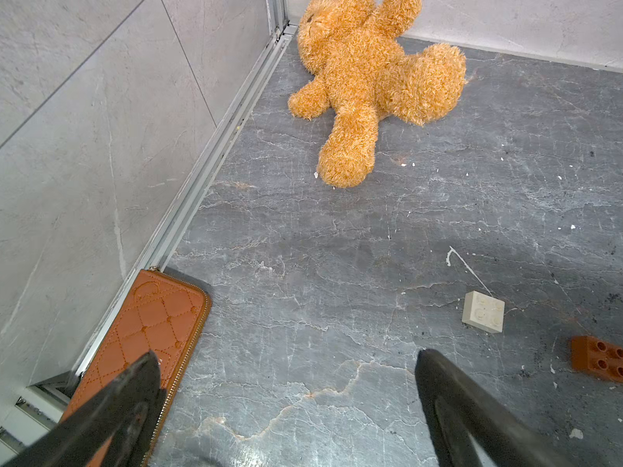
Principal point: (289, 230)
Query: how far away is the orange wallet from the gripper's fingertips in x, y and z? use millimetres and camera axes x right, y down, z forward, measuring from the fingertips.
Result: -166, 67, 198
